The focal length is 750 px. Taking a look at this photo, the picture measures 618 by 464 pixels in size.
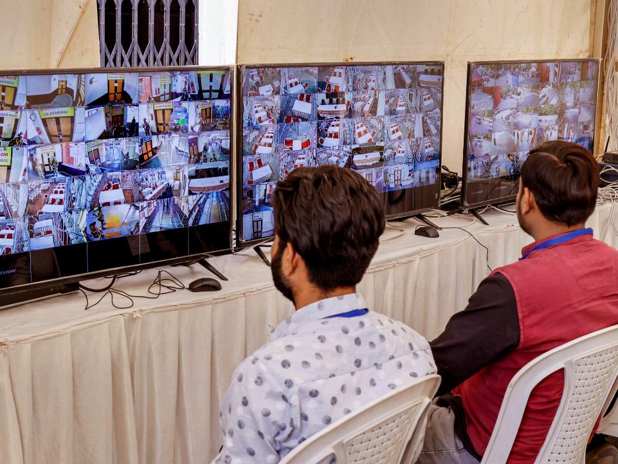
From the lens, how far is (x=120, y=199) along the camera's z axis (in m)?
2.15

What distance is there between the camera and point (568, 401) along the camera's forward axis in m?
1.63

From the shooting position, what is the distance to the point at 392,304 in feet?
8.97

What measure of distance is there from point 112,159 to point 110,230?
207mm

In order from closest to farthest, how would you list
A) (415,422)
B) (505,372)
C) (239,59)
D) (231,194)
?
(415,422) → (505,372) → (231,194) → (239,59)

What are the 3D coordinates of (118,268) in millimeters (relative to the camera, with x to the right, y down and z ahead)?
(-564, 109, 2213)

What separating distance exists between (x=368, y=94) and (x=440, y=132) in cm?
46

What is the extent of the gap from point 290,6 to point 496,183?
1183 millimetres

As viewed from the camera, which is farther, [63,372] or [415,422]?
[63,372]

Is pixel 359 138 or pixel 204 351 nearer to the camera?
pixel 204 351

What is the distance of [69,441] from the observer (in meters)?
1.96

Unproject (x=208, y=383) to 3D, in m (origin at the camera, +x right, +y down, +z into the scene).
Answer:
(-0.30, 0.45, 2.23)

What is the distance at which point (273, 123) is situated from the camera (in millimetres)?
2472

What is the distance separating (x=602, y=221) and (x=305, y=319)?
2.58 metres

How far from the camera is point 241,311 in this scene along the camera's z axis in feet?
7.44

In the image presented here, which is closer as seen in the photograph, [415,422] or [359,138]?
[415,422]

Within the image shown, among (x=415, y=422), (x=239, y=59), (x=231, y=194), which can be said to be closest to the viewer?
(x=415, y=422)

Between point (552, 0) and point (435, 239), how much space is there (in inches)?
85.2

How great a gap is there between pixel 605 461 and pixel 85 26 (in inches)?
89.1

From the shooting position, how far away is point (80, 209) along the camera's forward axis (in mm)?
2075

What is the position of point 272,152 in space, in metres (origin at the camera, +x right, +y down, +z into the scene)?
(-0.12, -0.26, 2.50)

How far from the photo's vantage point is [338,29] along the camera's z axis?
336 cm

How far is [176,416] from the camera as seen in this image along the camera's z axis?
2208mm
